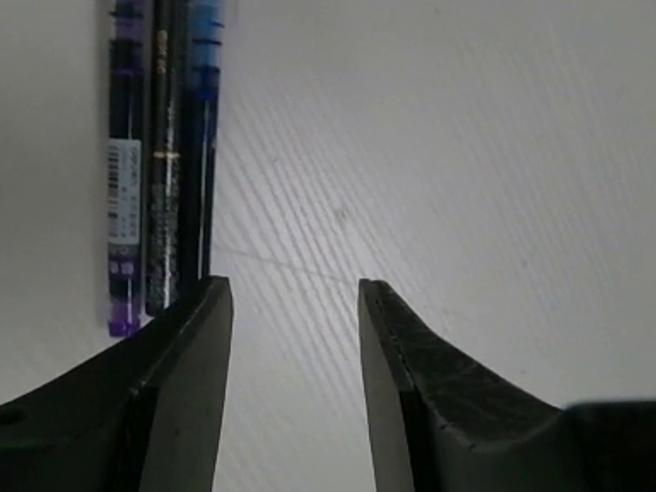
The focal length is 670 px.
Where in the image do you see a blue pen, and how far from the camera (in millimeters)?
(204, 108), 198 millimeters

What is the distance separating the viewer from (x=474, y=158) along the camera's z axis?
242 mm

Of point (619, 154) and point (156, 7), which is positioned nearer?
point (156, 7)

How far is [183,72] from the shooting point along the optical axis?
194mm

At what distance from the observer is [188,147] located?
198 mm

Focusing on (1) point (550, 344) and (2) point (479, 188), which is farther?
(1) point (550, 344)

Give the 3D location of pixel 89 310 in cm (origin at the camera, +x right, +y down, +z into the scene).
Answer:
(-7.1, 1.9, 19.8)

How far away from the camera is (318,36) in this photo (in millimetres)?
210

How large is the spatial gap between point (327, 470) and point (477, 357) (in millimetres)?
71

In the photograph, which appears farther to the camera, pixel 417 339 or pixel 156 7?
pixel 156 7

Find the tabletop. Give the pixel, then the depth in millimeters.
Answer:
(588,57), 254 millimeters

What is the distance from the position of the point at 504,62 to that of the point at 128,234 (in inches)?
5.68

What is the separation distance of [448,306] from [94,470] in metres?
0.200

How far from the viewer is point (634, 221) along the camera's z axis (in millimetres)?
279

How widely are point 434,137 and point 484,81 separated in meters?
0.028

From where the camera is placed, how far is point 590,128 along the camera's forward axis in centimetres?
26.1

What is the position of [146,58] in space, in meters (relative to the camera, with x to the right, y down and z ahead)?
(-0.053, -0.054, 0.190)

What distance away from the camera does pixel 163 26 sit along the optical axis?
0.187 meters

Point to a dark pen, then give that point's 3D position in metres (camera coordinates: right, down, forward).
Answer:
(169,57), at (-0.046, -0.054, 0.190)

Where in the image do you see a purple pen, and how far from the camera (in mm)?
[123,142], 190 mm

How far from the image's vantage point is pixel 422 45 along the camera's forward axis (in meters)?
0.225
